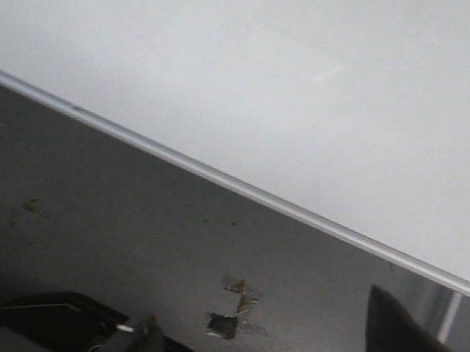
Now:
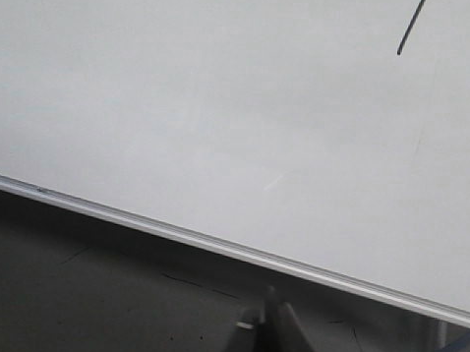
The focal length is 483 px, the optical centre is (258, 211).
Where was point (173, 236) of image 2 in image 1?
[210, 177]
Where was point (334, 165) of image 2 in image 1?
[399, 140]
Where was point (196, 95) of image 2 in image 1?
[248, 37]
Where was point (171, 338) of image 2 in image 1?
[204, 222]
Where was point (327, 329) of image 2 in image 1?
hidden
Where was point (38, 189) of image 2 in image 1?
[72, 106]
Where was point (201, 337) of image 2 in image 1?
[233, 225]
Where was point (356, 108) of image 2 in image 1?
[440, 83]
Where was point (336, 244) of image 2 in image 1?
[384, 216]
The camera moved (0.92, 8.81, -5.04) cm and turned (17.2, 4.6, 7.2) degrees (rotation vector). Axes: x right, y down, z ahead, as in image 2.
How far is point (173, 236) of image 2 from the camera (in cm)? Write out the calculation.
Match in image 1: (210, 177)
Lens distortion: small
With the camera's turn undone = (210, 177) rotated by (-17.2, -4.6, -7.2) degrees = (174, 333)
Parallax in y = 333 − 236 = 97 px
Pixels from centre = 333 − 211 = 122 px
Depth = (focal length × move down − pixels from centre × move ahead) / parallax = (483 × 8.81 − 122 × (-5.04)) / 97 = (4255.23 − (-614.88)) / 97 = 4870.11 / 97 = 50.2 cm
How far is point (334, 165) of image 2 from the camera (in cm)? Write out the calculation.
Match in image 1: (399, 140)
Lens distortion: small
With the camera's turn undone = (399, 140) rotated by (-17.2, -4.6, -7.2) degrees = (357, 271)
Parallax in y = 271 − 165 = 106 px
Pixels from centre = 271 − 211 = 60 px
Depth = (focal length × move down − pixels from centre × move ahead) / parallax = (483 × 8.81 − 60 × (-5.04)) / 106 = (4255.23 − (-302.4)) / 106 = 4557.63 / 106 = 43.0 cm
